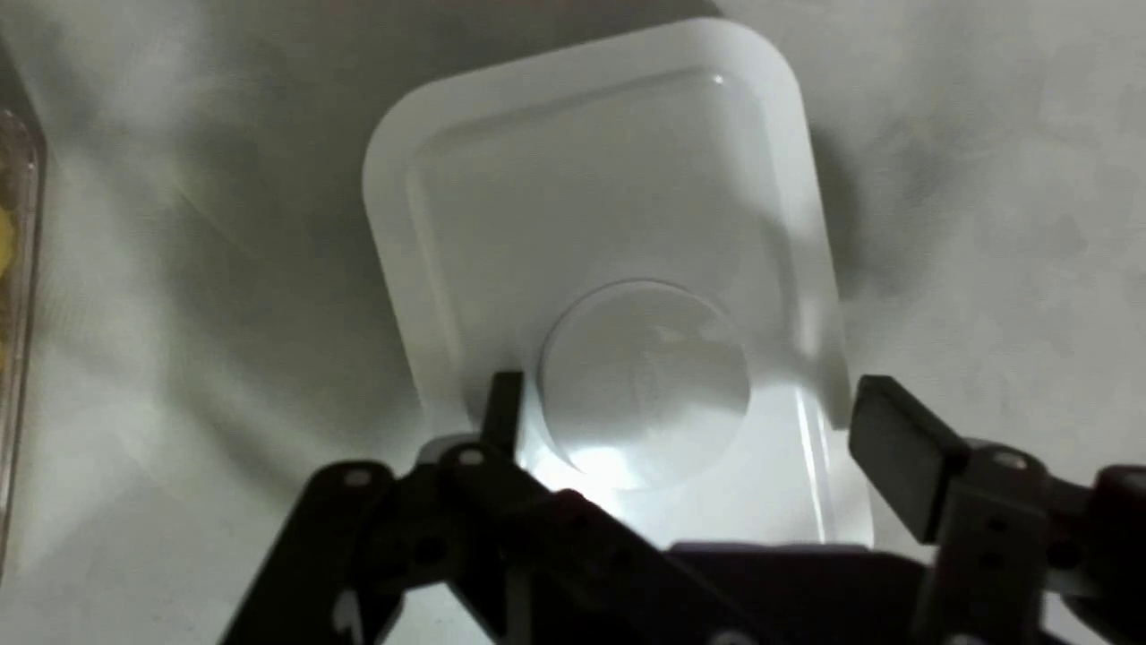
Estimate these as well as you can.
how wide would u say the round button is Something like 0.05 m.
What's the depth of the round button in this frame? Somewhere near 0.16 m.
